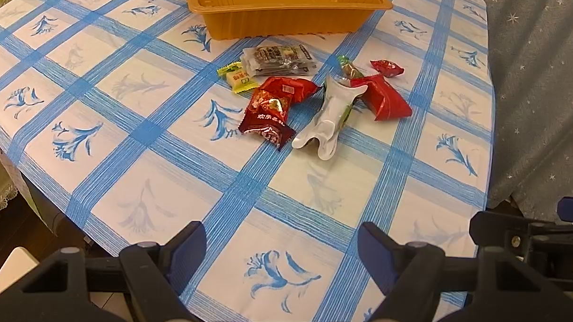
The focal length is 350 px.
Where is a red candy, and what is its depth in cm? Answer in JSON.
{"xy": [382, 66], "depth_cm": 44.3}
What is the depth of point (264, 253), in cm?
27.8
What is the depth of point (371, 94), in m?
0.390
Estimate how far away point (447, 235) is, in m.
0.305
